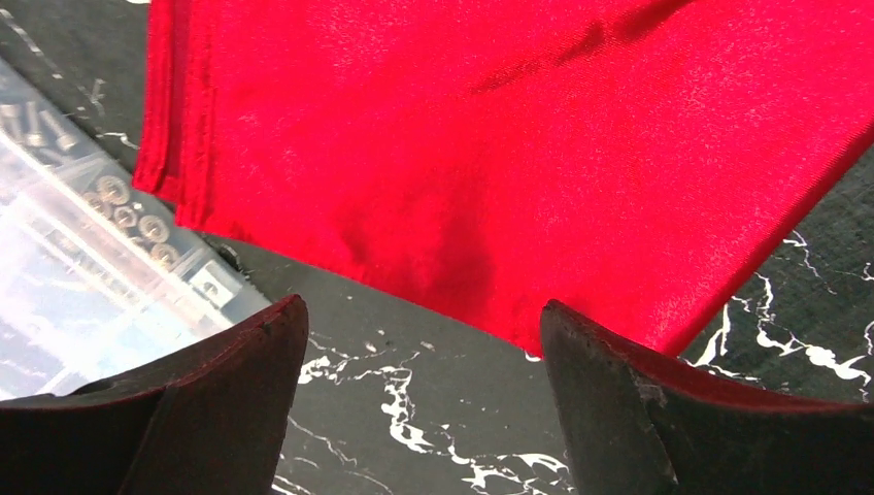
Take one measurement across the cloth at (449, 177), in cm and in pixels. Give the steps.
Physical size ≈ 26.8 cm
Opposite edges: (135, 177), (838, 177)
Size in pixels = 838 − 135 = 703 px
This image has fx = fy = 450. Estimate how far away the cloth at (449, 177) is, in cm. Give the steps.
Depth = focal length × physical size ÷ size in pixels = 450 × 26.8 ÷ 703 = 17.2 cm
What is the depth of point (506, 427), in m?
0.236
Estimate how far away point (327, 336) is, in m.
0.218
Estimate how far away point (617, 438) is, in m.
0.089
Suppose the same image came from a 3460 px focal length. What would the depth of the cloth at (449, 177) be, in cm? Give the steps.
Depth = focal length × physical size ÷ size in pixels = 3460 × 26.8 ÷ 703 = 131.9 cm
